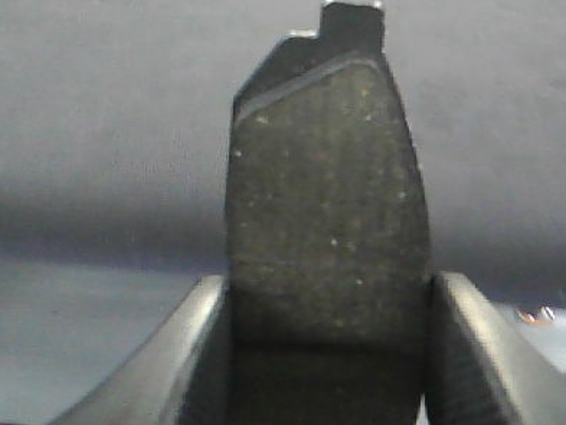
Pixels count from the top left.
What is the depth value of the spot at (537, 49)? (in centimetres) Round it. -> 64cm.
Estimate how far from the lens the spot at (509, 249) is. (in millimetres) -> 478mm.
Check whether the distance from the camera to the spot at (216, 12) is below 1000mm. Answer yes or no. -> Yes.
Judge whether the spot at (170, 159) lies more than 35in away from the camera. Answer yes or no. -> No.
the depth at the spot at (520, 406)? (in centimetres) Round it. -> 8cm.
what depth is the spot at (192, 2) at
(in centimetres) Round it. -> 75cm.
